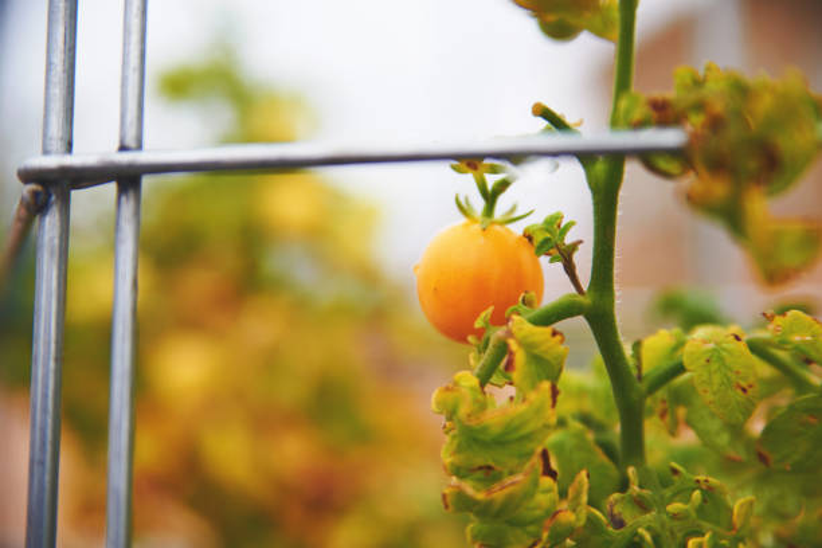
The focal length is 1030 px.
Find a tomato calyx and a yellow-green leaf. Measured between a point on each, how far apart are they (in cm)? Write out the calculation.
Tomato calyx: pixel (486, 192), depth ≈ 23.1 cm
Yellow-green leaf: pixel (723, 374), depth ≈ 21.3 cm
Gap in the image plane ≈ 6.2 cm
Depth gap = 23.1 − 21.3 = 1.8 cm
Total distance = √(gap in the image plane² + depth gap²) = √(6.2² + 1.8²) = 6.5 cm
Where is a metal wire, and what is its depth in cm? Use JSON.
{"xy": [335, 155], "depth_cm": 18.8}
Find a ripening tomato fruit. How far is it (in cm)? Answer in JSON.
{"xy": [474, 276], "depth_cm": 22.4}
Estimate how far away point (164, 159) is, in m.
0.20
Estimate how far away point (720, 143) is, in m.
0.17
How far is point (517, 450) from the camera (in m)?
0.19
